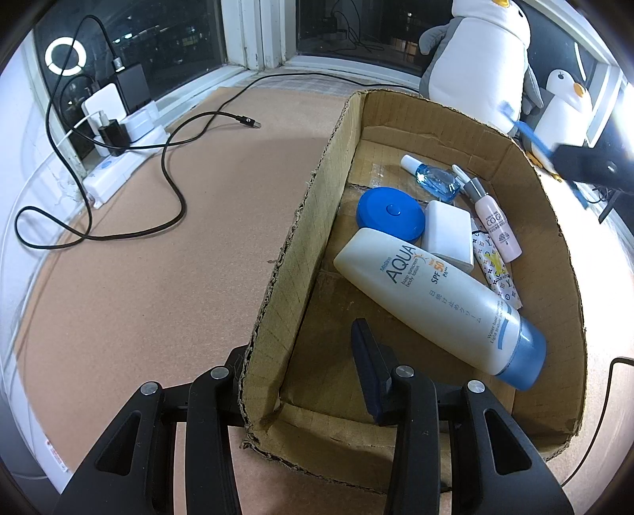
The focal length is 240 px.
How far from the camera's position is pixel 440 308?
0.108 meters

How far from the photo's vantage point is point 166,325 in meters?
0.134

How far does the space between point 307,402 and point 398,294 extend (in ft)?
0.236

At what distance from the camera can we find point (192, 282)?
0.493ft

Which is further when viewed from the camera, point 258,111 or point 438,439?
point 258,111

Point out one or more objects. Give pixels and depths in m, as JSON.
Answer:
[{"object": "sunscreen bottle", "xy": [436, 301], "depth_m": 0.109}, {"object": "cardboard box", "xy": [305, 222], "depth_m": 0.101}]

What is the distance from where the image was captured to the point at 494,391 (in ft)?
0.344

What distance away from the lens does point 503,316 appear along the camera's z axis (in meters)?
0.098

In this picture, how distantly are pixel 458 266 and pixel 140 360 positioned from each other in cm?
21.1

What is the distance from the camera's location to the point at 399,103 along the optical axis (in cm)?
18.4

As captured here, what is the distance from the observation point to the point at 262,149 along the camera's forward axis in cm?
22.4

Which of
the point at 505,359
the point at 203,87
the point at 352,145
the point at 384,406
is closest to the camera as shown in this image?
the point at 384,406

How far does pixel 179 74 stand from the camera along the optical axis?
0.288 meters

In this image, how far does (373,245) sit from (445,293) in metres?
0.047

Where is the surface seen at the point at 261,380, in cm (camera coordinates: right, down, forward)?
(-1.7, 4.1, 7.9)

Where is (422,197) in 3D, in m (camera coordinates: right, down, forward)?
(0.092, -0.055, 0.181)

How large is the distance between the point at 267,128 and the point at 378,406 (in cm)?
28.0

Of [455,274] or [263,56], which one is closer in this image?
[455,274]
